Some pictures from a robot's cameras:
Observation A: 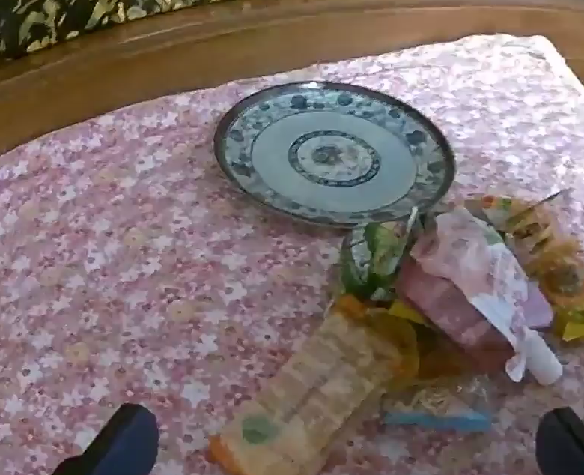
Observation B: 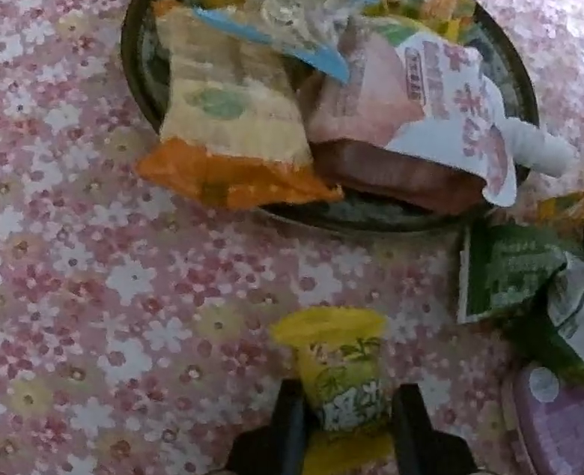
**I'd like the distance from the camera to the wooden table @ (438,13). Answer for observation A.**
424 millimetres

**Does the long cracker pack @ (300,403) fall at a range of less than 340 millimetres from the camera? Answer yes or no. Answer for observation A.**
yes

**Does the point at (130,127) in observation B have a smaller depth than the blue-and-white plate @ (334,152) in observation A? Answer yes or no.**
yes

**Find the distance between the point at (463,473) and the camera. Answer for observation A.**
168 millimetres

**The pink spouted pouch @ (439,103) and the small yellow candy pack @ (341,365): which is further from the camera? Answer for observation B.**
the pink spouted pouch

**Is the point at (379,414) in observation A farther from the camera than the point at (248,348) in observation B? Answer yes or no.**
yes

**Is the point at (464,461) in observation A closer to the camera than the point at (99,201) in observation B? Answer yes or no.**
no

